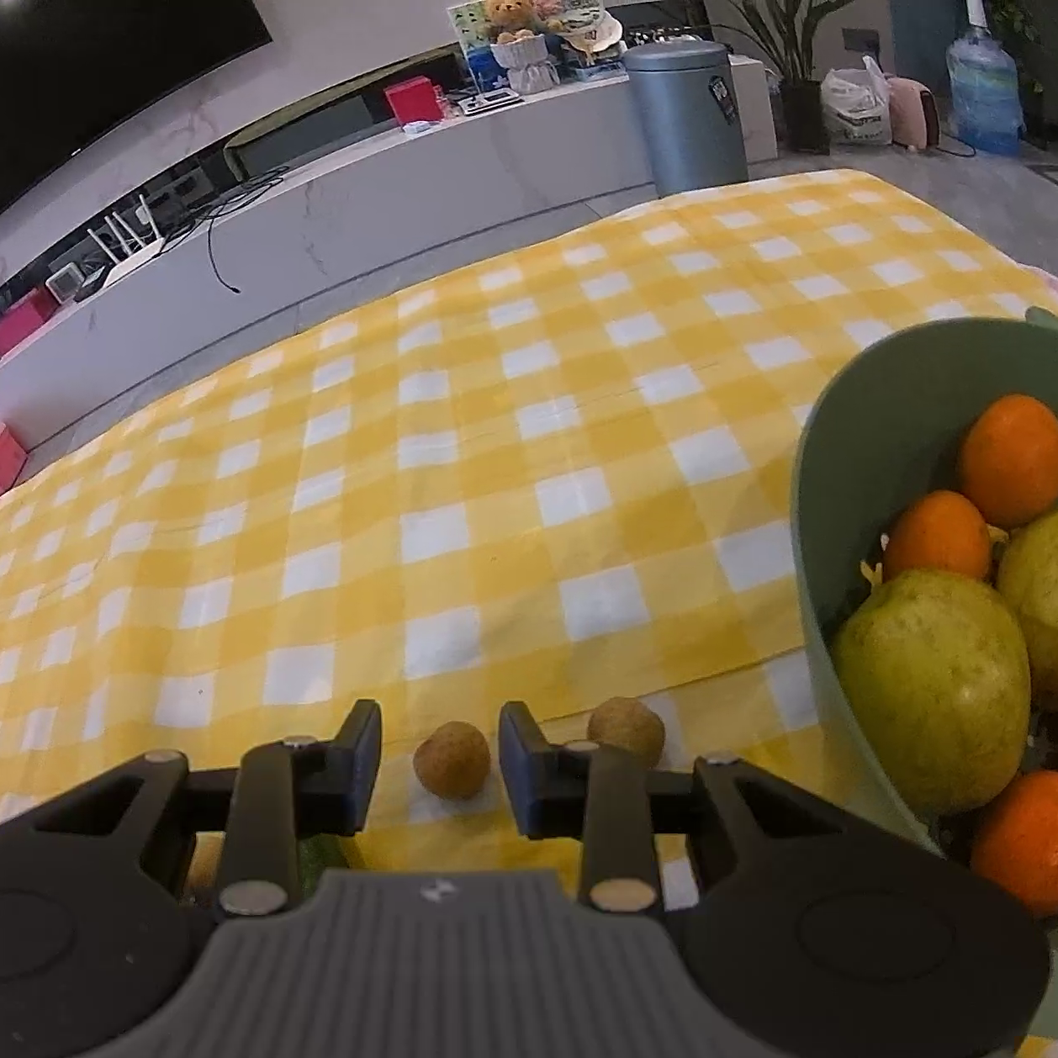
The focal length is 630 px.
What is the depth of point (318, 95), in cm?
132.5
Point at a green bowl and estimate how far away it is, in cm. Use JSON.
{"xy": [816, 505], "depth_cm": 13.6}
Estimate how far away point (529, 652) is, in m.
0.219
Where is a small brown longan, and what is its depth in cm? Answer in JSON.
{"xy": [452, 759], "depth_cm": 18.4}
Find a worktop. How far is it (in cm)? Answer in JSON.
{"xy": [366, 472], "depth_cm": 31.2}
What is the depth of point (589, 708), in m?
0.198
